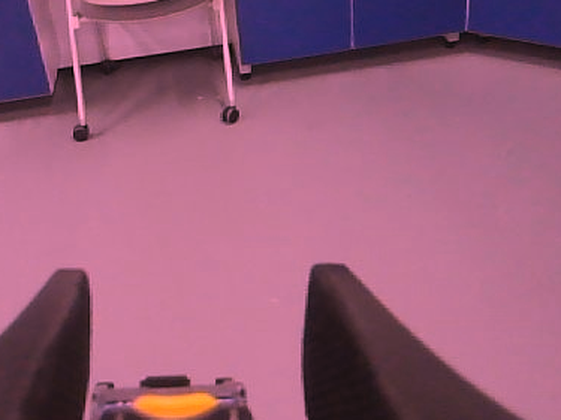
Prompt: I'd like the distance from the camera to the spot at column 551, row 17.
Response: It's roughly 2.38 metres from the lens.

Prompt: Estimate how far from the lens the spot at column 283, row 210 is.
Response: Maybe 1.94 metres.

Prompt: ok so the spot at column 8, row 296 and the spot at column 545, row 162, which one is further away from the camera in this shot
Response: The spot at column 545, row 162 sits farther back.

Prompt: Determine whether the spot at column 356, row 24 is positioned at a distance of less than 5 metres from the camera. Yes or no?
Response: Yes

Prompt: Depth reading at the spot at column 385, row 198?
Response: It's about 1.96 metres away.

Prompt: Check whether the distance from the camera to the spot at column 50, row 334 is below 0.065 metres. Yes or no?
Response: No

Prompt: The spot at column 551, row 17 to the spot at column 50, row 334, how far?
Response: Somewhere around 2.53 metres.

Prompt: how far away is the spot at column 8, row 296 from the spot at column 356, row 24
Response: roughly 1.44 metres

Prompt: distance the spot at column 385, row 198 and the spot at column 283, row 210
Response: About 0.26 metres, straight-line.

